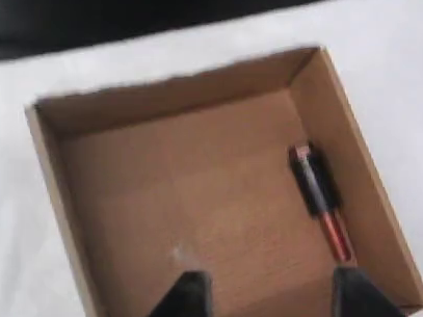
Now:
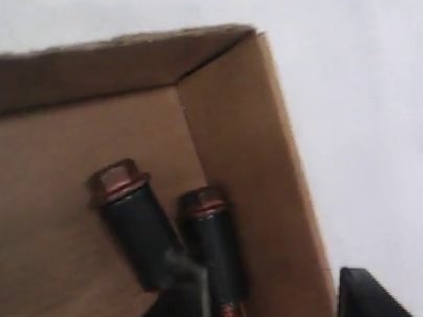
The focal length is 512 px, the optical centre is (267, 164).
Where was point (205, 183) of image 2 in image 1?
[306, 139]
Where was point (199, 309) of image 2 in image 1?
on the gripper
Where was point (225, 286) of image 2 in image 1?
[319, 199]
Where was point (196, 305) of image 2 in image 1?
on the gripper
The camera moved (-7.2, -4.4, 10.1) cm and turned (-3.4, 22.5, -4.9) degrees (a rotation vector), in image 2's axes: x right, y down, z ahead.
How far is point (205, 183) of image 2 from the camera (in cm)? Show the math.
Match in image 1: (306, 139)
Lens distortion: small
Corrected for the turn = (306, 139) rotated by (3.4, -22.5, 4.9) degrees = (103, 101)
Disparity in x = 103 - 205 = -102 px
Pixels from centre = 103 - 267 = -164 px
Depth = (focal length × move right - pixels from centre × move ahead) / disparity = (512 × (-7.2) - (-164) × 10.1) / (-102) = (-3686.4 - (-1656.4)) / (-102) = -2030 / (-102) = 19.9 cm
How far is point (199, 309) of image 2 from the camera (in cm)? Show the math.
Match in image 1: it moves with the camera, so can't triangulate
Estimated depth ≈ 10.1 cm
